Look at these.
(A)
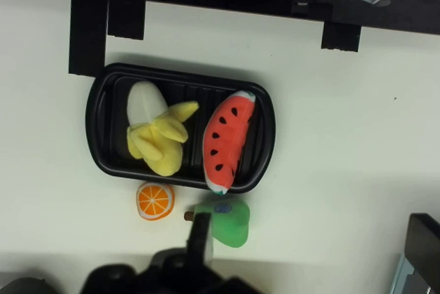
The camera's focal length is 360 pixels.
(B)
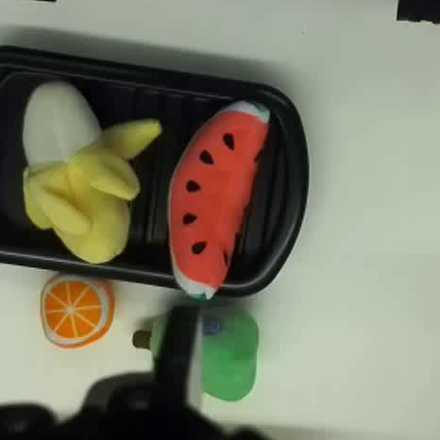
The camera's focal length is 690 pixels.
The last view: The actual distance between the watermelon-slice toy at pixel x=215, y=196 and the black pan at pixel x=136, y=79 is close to 98 mm.
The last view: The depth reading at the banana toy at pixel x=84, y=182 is 466 mm.
